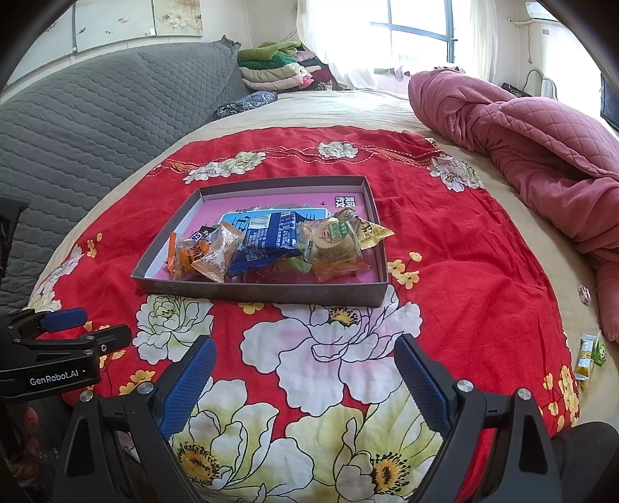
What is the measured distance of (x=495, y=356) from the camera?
168 mm

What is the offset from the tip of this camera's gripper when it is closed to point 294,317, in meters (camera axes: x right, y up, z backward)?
(-0.013, -0.008, -0.096)

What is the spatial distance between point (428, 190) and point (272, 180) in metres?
0.271

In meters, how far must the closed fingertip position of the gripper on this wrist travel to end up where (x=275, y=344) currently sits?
0.089

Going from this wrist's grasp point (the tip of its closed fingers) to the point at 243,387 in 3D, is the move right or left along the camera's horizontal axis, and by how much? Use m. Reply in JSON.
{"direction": "left", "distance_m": 0.055}

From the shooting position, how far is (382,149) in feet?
1.564

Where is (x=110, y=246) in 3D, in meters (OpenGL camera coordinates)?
(-0.378, 0.047, -0.341)

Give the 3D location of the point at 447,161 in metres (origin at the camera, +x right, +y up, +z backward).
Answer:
(0.296, 0.231, -0.401)

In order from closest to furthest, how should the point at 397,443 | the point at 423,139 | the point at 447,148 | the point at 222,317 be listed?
the point at 397,443, the point at 222,317, the point at 423,139, the point at 447,148

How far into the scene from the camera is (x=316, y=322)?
22.0cm

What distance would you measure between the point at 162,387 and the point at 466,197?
19.29 inches

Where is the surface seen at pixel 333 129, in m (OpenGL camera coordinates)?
(0.078, 0.414, -0.604)

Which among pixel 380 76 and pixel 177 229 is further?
pixel 380 76

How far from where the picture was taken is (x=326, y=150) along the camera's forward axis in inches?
19.13

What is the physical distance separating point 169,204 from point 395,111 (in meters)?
0.972

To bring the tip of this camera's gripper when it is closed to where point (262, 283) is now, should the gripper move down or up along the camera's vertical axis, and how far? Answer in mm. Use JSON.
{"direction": "up", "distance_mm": 25}

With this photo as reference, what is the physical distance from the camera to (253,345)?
0.208 meters

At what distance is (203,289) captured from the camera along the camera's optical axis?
23.2 centimetres

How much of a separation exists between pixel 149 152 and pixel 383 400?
1.066 m

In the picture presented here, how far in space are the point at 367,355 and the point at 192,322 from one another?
17.9 centimetres

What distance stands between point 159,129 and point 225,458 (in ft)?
3.691

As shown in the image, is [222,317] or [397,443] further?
[222,317]

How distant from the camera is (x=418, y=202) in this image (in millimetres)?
341

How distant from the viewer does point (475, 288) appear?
8.46 inches

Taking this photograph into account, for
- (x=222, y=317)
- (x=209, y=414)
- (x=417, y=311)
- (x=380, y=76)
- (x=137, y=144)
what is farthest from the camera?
(x=380, y=76)

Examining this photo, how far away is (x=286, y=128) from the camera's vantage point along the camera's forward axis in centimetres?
62.7

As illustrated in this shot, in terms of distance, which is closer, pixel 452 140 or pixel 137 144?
pixel 452 140
